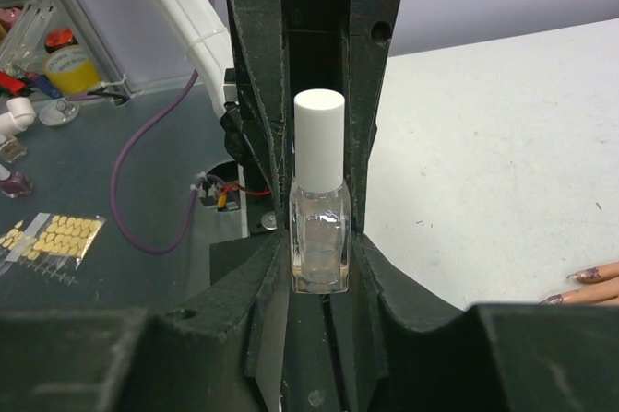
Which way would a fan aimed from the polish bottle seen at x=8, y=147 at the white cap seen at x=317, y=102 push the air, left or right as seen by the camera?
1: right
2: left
1
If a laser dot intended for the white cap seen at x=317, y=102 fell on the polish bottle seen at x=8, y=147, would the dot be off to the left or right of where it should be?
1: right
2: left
2
